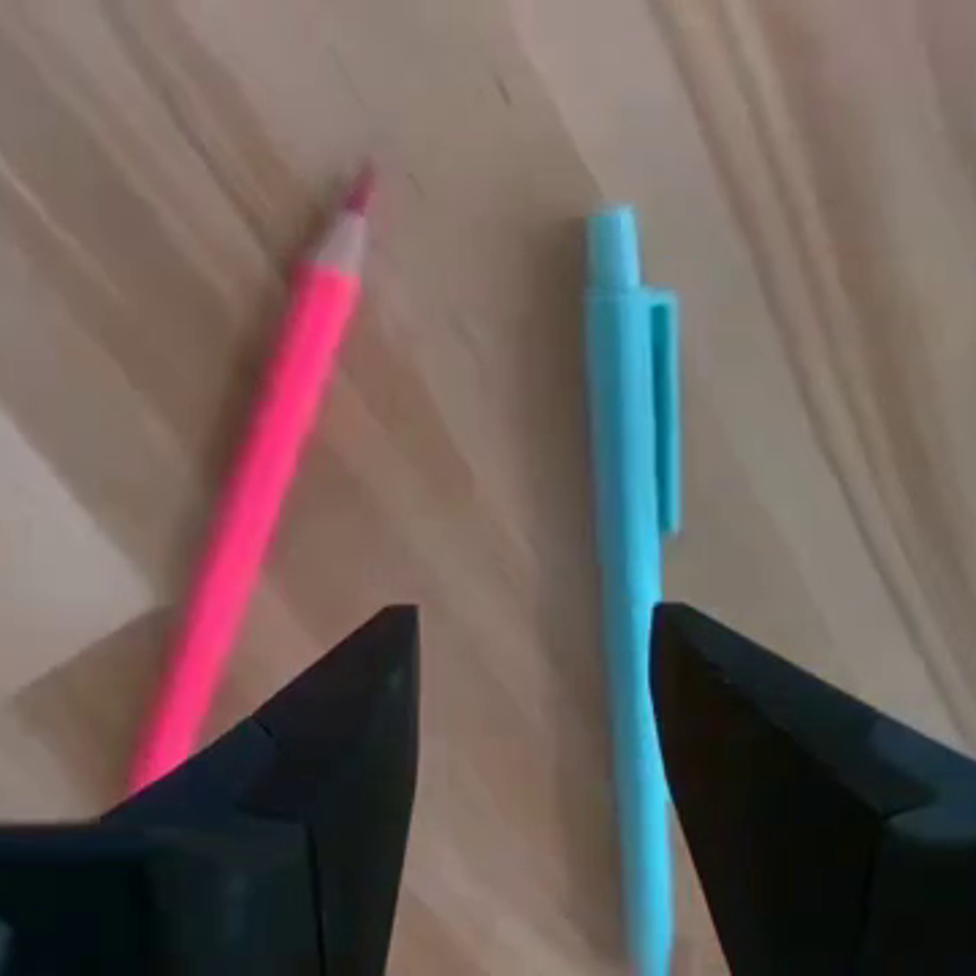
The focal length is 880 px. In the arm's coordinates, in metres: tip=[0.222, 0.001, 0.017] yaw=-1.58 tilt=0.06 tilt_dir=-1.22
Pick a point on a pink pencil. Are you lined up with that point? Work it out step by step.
Pink pencil: at (248, 489)
Where the gripper would land: (518, 539)
Offset right in the picture ≈ -0.041 m
Offset up in the picture ≈ 0.011 m
Picture right, in the arm's axes = (cos(yaw), sin(yaw)) = (cos(-1.58), sin(-1.58)) = (-0.009, -1.000)
Picture up, in the arm's axes = (-sin(yaw), cos(yaw)) = (1.000, -0.009)
Move = offset right × picture right + offset up × picture up = -0.041 × (-0.009, -1.000) + 0.011 × (1.000, -0.009) = (0.011, 0.041) m
New position = tip + move = (0.222, 0.001) + (0.011, 0.041) = (0.233, 0.042) m
Distance to move = √(0.011² + 0.041²) = 0.042 m
Lined up (within 0.02 m)? 0.042 ≥ 0.02, so no
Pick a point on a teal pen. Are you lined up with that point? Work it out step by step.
Teal pen: at (633, 543)
Where the gripper would land: (518, 539)
Offset right in the picture ≈ 0.017 m
Offset up in the picture ≈ 0.000 m
Picture right, in the arm's axes = (cos(yaw), sin(yaw)) = (cos(-1.58), sin(-1.58)) = (-0.009, -1.000)
Picture up, in the arm's axes = (-sin(yaw), cos(yaw)) = (1.000, -0.009)
Move = offset right × picture right + offset up × picture up = 0.017 × (-0.009, -1.000) + 0.000 × (1.000, -0.009) = (0.000, -0.017) m
New position = tip + move = (0.222, 0.001) + (0.000, -0.017) = (0.222, -0.016) m
Distance to move = √(0.000² + (-0.017)²) = 0.017 m
Lined up (within 0.02 m)? 0.017 < 0.02, so yes
